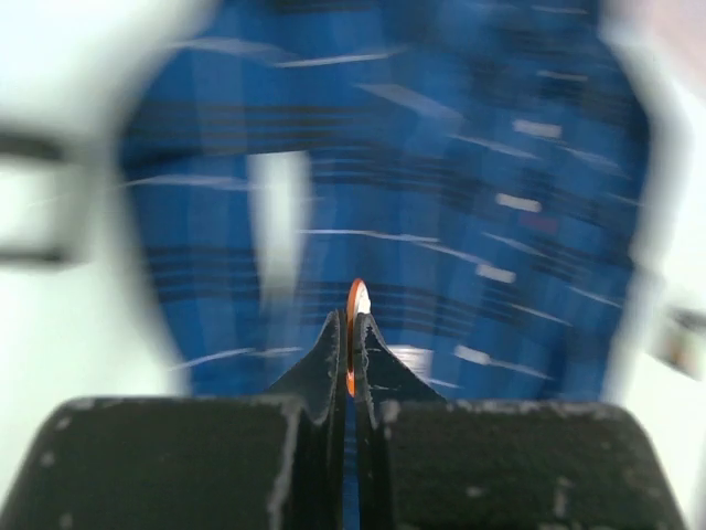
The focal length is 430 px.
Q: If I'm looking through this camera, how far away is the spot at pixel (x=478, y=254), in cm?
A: Depth: 37.9 centimeters.
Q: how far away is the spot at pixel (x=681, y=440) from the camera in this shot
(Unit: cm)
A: The spot at pixel (x=681, y=440) sits about 58.4 centimeters away.
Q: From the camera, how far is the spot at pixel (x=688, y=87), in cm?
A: Somewhere near 50.1 centimeters.
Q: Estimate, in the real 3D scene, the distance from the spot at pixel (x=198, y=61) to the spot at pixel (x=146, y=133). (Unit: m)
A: My estimate is 0.054 meters.
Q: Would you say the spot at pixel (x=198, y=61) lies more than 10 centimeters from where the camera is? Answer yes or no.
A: yes
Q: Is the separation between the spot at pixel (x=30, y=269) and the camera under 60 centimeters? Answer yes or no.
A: yes
